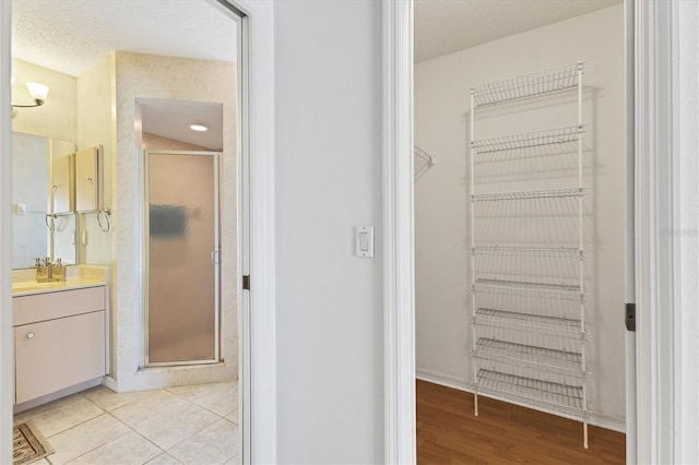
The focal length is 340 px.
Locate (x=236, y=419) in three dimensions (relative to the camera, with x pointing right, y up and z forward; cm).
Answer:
(-77, -127, 230)

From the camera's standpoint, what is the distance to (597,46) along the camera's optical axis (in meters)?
2.16

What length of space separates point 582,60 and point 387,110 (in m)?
1.86

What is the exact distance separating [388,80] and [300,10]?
0.57 meters

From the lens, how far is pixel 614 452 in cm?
191

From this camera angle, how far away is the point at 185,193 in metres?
2.98

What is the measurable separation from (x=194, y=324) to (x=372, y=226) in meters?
2.45

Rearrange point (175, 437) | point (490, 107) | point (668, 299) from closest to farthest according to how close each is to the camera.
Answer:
point (668, 299)
point (175, 437)
point (490, 107)

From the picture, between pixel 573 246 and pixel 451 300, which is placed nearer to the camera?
pixel 573 246

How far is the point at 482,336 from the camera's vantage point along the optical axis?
2584 mm

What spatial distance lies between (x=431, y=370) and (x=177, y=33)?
3.24 meters

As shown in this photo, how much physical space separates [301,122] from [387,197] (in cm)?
52

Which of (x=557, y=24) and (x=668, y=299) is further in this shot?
(x=557, y=24)

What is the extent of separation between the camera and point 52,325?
7.82ft

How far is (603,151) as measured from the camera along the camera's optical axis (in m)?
2.16

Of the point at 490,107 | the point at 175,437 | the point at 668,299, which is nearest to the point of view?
the point at 668,299

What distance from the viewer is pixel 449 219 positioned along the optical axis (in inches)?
108

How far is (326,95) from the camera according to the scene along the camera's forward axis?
1335 mm

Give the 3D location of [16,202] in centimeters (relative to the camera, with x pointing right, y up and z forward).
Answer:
(-250, 23, 254)

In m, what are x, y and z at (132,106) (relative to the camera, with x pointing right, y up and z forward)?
(-1.73, 1.01, 2.69)

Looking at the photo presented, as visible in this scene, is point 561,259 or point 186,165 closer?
point 561,259

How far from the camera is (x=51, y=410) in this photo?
235 centimetres

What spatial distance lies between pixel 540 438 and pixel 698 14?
7.12 feet
